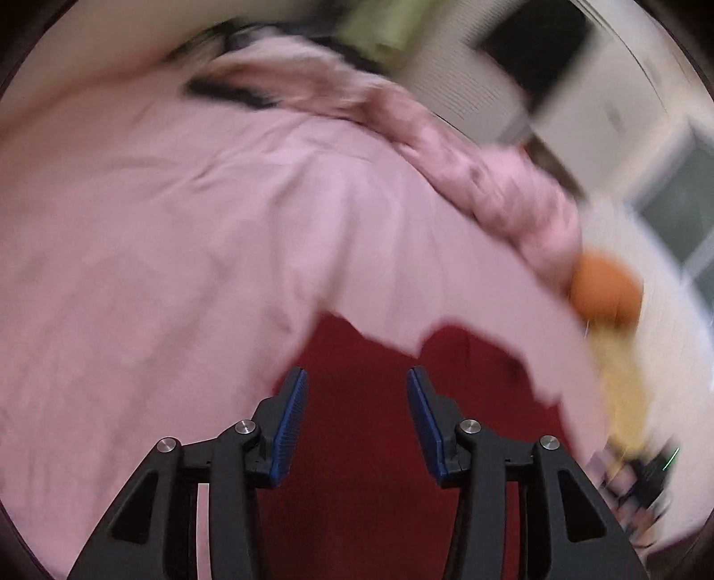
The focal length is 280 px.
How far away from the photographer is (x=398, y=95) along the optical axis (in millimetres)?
587

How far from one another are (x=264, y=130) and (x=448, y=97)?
1.138m

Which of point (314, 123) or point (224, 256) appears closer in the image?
point (224, 256)

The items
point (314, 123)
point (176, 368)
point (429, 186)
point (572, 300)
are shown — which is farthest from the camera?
point (572, 300)

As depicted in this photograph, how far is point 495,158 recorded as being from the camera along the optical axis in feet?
2.125

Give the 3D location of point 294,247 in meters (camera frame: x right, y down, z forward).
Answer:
(-0.064, -0.059, 0.278)

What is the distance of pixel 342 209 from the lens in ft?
1.183

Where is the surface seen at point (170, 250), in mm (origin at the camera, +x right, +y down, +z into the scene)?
(-166, -48, 203)

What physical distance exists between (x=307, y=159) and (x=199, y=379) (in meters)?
0.371

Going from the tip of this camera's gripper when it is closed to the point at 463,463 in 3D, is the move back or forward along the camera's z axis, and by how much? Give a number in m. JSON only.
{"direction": "back", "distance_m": 0.067}

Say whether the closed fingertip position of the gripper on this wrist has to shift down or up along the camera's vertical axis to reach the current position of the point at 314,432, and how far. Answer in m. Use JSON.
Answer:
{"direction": "down", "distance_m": 0.050}

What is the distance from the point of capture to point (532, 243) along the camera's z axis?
645 millimetres

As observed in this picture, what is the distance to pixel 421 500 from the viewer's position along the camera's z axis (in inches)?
6.66

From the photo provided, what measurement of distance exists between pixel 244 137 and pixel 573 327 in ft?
3.211

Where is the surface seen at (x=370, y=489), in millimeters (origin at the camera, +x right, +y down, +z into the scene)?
(10, 128, 160)

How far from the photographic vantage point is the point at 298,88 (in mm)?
515

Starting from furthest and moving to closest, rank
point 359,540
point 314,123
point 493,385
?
point 314,123, point 493,385, point 359,540

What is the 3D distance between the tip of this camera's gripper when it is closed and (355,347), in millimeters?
100

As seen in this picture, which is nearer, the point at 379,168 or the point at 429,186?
the point at 379,168

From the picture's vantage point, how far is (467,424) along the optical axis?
7.4cm

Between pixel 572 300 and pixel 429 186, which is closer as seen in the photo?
pixel 429 186

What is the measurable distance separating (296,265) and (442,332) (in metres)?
0.182

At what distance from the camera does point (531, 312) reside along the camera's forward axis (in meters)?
0.528

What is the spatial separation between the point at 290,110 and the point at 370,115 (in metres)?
0.252

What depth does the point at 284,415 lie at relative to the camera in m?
0.082

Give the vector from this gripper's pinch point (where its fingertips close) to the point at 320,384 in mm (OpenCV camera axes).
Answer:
(-26, 24, 63)

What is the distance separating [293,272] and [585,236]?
5.707 feet
